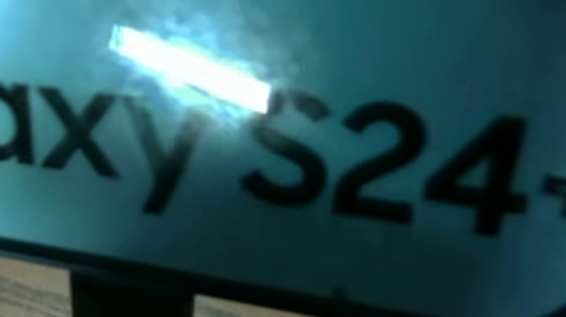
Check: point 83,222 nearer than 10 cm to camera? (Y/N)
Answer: Y
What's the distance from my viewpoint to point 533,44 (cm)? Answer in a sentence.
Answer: The camera sees point 533,44 at a depth of 4.3 cm.
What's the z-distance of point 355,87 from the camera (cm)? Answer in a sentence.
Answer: From the lens, point 355,87 is about 4.5 cm away.
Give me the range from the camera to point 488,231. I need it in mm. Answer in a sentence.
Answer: The distance between the lens and point 488,231 is 47 mm.
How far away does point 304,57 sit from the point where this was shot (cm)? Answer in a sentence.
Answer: Seen from the camera, point 304,57 lies at a depth of 4.5 cm.
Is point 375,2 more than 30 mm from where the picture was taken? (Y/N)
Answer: Y
